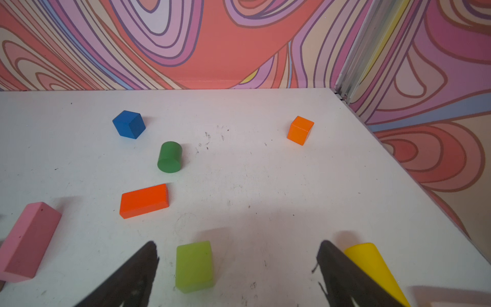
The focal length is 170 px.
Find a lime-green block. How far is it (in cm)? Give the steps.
Position in the image: (193, 266)
Endpoints: (175, 269), (213, 265)
Size in pixels = √((213 − 175)² + (269 − 265)²) = 38 px
Real size ≈ 3.2 cm
Distance = focal length × real size ÷ size in pixels = 170 × 3.2 ÷ 38 = 14.3 cm
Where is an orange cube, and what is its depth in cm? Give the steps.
Position in the image: (300, 130)
Endpoints: (290, 125), (308, 134)
Size in pixels = √((308 − 290)² + (134 − 125)²) = 20 px
Real size ≈ 3.2 cm
Distance = focal length × real size ÷ size in pixels = 170 × 3.2 ÷ 20 = 27.2 cm
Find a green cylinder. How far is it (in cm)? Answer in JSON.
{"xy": [170, 156], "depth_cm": 23.2}
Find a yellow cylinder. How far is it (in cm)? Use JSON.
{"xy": [371, 263], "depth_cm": 15.5}
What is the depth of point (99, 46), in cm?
37.2
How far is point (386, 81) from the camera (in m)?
0.366
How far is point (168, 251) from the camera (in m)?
0.182
